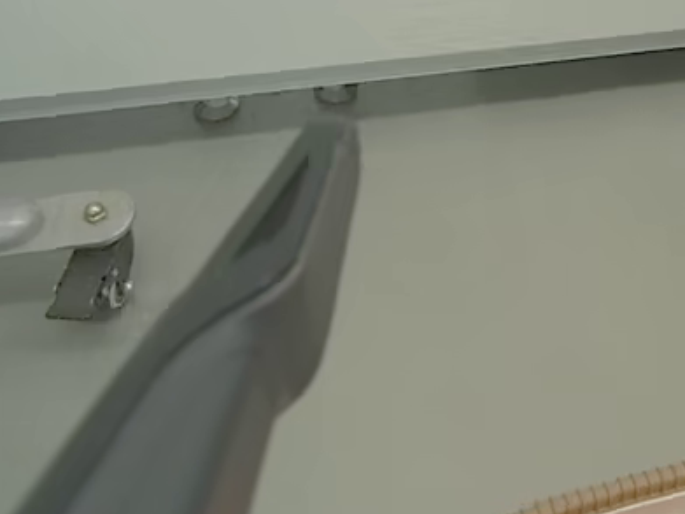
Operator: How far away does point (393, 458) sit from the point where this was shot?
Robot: 57.3 centimeters.
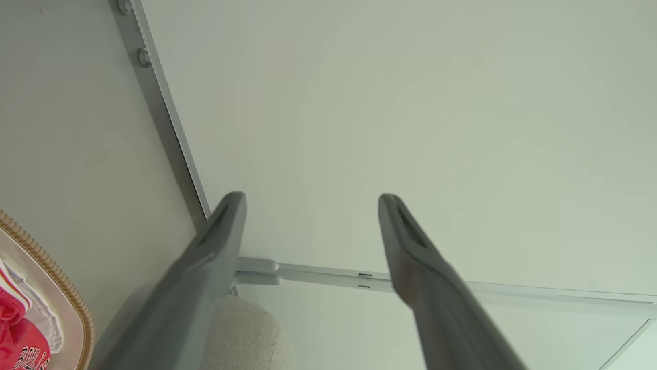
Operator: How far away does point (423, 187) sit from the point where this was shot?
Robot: 69.3 centimeters.
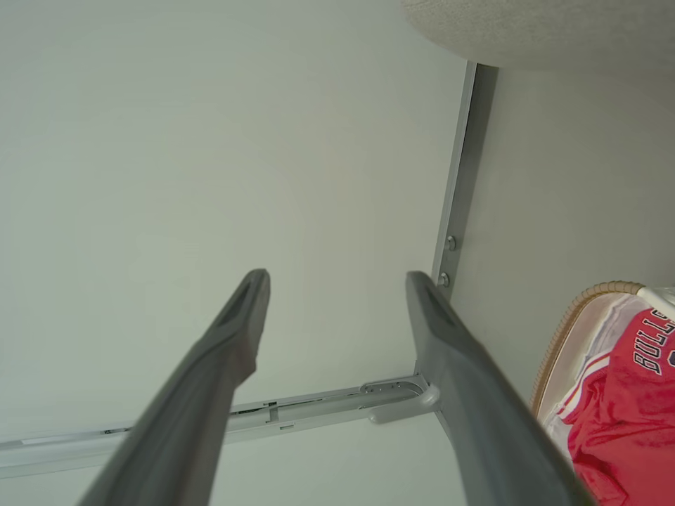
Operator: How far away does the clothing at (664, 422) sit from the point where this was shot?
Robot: 28.9 centimeters.
